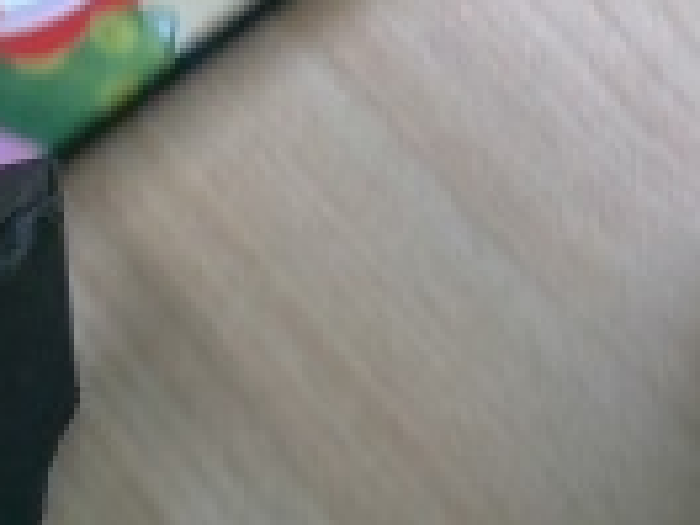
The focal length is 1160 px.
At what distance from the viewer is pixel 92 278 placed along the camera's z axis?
0.111 m

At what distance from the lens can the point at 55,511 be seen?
0.105 meters

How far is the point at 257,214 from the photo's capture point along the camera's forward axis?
0.373ft

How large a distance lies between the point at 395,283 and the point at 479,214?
1.1 centimetres

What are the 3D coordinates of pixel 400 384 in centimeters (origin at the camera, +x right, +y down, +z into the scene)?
(0.5, 1.1, 10.9)

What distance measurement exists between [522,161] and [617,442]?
2.9cm

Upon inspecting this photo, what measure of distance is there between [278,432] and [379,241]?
2.1 centimetres

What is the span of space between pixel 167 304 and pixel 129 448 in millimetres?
14

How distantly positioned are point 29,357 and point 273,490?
3.3 centimetres

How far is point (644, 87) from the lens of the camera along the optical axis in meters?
0.118

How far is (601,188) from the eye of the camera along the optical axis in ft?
0.376

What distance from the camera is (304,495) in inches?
4.15

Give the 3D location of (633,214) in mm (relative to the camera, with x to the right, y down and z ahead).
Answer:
(28, -5, 114)

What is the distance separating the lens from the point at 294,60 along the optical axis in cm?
11.9

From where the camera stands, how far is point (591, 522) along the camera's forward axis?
105mm

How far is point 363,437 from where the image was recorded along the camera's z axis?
4.22 inches

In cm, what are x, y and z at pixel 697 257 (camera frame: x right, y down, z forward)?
(3.4, -0.1, 11.3)
